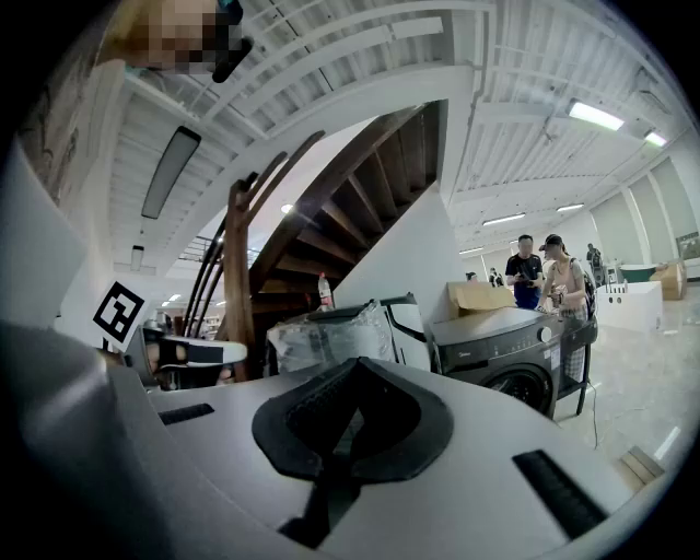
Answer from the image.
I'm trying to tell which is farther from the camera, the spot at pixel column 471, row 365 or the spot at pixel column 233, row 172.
the spot at pixel column 233, row 172
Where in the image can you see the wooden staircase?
column 329, row 220
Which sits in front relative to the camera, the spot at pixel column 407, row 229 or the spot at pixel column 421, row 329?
the spot at pixel column 421, row 329
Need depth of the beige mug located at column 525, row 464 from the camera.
I don't see the beige mug anywhere in the frame.
